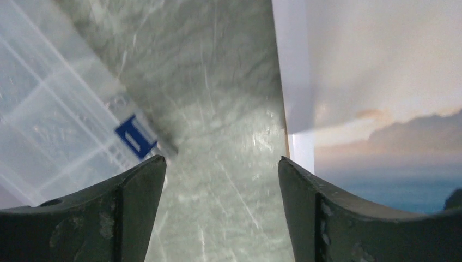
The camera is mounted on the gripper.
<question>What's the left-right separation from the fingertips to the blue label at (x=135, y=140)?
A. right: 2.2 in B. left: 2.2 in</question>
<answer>B</answer>
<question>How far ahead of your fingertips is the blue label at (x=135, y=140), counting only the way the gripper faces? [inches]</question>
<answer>0.5 in</answer>
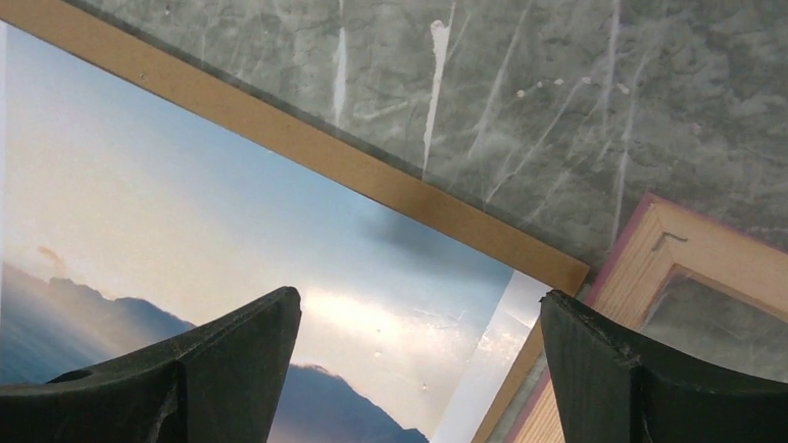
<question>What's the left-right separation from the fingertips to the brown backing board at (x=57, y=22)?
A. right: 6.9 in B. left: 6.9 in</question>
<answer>B</answer>
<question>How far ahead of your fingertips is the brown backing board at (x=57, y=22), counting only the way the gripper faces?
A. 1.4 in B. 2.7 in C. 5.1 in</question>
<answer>C</answer>
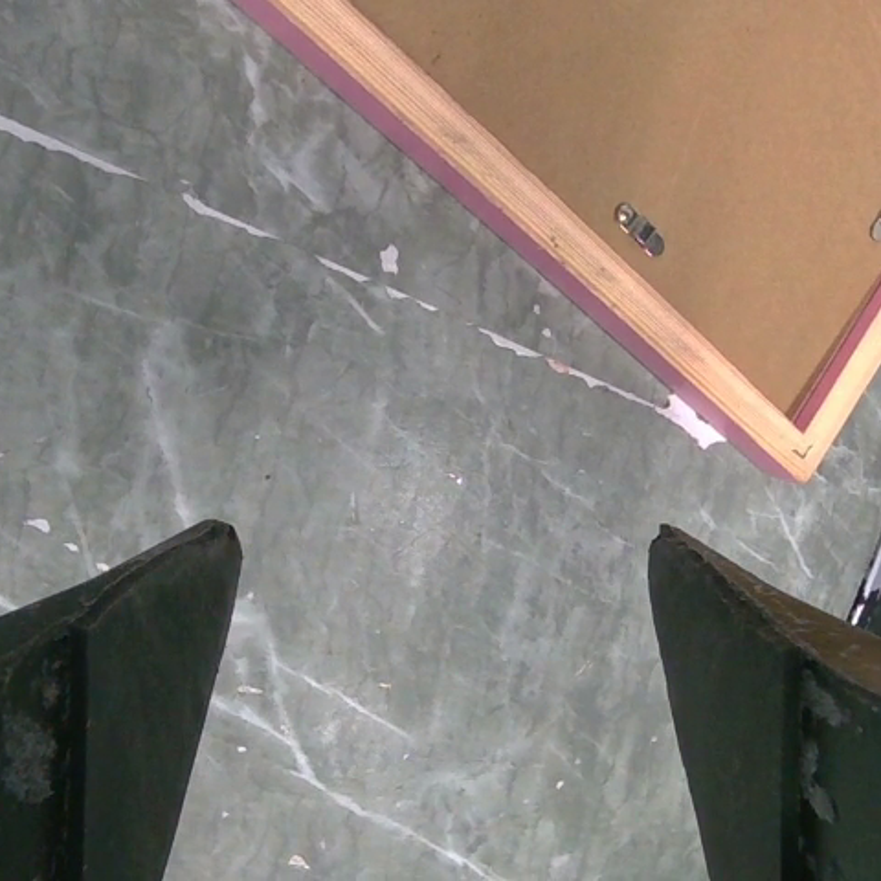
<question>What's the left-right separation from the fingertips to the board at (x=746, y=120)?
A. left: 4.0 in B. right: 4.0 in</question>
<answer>B</answer>
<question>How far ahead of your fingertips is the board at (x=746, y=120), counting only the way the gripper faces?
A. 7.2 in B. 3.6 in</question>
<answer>A</answer>
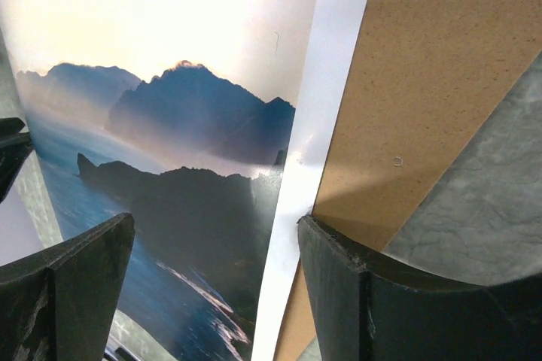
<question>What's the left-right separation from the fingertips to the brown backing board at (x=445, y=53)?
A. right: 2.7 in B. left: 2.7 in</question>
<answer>A</answer>
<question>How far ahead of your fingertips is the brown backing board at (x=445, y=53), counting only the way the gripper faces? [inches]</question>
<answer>0.2 in</answer>
